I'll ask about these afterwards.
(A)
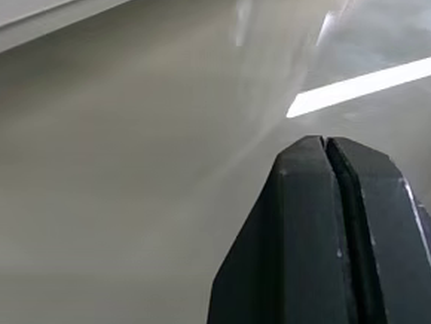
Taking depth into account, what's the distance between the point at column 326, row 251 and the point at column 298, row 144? 1.1 in
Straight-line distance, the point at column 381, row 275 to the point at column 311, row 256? 0.3 in
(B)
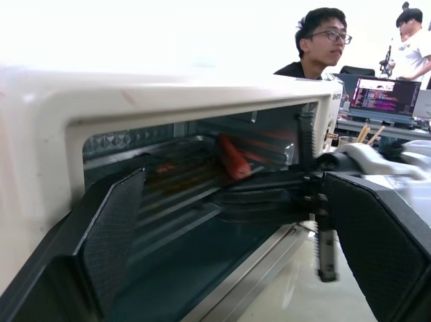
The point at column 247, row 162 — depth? 14.9 in
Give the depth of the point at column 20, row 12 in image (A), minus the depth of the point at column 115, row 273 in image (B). 3.7 in
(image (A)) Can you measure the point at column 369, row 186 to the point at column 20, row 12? 5.0 in
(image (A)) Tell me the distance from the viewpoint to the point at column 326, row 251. 2.6 in
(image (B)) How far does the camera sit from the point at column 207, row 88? 4.6 in
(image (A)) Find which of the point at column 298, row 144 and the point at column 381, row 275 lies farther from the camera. the point at column 298, row 144
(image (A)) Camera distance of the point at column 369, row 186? 2.8 in
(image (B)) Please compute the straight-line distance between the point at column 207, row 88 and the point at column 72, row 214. 2.9 in
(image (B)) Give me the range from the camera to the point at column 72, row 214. 2.6 in
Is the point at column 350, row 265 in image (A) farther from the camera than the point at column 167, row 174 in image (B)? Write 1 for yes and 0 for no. 0
